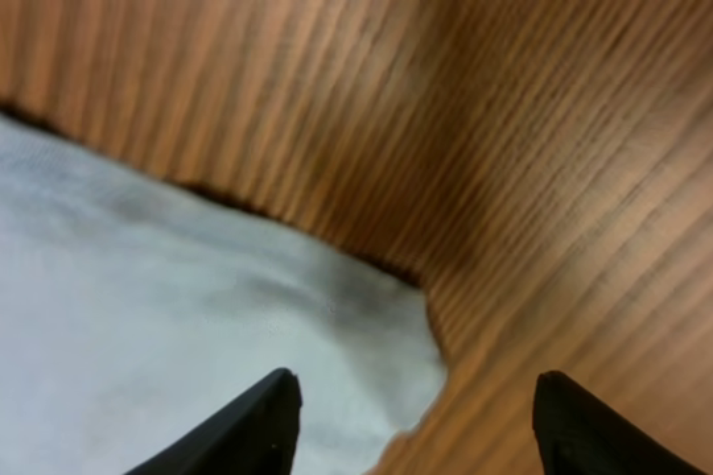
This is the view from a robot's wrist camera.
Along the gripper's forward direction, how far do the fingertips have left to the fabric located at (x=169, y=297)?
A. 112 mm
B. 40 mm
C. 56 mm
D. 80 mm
B.
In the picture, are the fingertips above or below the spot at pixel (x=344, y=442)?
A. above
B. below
A.
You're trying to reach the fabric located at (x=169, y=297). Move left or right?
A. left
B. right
A.
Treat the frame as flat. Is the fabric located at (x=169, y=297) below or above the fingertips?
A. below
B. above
B.
